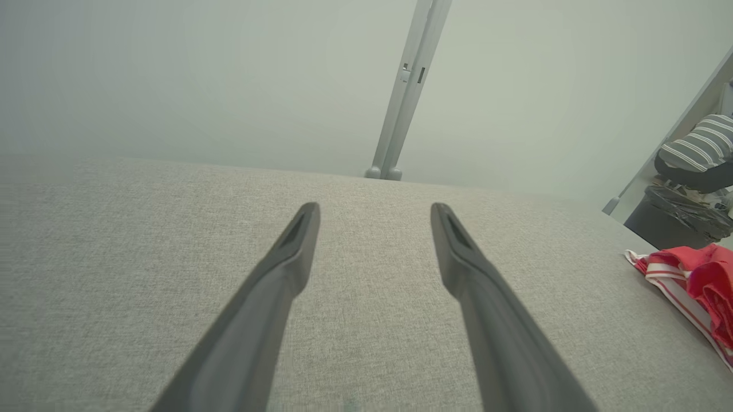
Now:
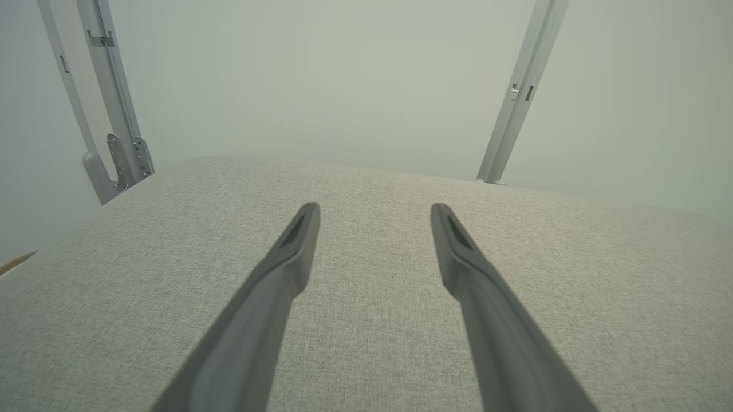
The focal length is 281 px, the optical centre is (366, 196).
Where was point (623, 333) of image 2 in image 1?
hidden
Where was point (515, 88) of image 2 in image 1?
[407, 68]
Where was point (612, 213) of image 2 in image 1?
[495, 210]
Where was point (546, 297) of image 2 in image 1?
[419, 352]
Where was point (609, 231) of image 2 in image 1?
[492, 234]
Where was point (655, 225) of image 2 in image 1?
[534, 219]
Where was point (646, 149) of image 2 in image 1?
[525, 134]
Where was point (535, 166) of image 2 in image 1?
[429, 152]
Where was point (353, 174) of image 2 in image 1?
[189, 178]
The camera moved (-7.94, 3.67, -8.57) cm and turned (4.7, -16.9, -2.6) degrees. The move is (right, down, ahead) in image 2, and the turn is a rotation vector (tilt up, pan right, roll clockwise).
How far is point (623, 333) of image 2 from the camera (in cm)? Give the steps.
Match in image 1: hidden, so can't triangulate
Depth ~ 23.2 cm
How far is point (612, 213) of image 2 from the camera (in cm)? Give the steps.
Match in image 1: (495, 210)
Lens distortion: small
Corrected for the turn = (495, 210) rotated by (-4.7, 16.9, 2.6) degrees = (616, 248)
Disparity in y = 248 - 213 = 35 px
Pixels from centre = 248 - 196 = 52 px
Depth = (focal length * move down - pixels from centre * move ahead) / disparity = (281 * 3.67 - 52 * (-8.57)) / 35 = (1031.27 - (-445.64)) / 35 = 1476.91 / 35 = 42.2 cm
